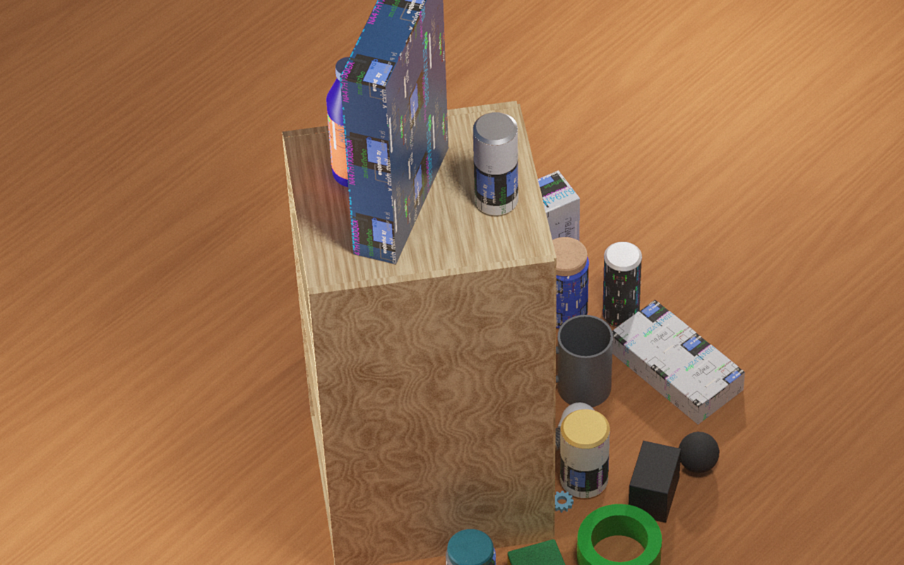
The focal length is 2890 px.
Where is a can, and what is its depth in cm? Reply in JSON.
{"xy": [584, 453], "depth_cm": 386.4}
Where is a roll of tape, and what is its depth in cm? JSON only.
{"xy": [621, 525], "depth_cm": 388.9}
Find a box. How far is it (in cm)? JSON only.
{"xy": [394, 122], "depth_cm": 329.6}
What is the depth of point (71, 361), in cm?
412.2
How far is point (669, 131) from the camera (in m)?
4.379
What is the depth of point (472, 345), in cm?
355.5
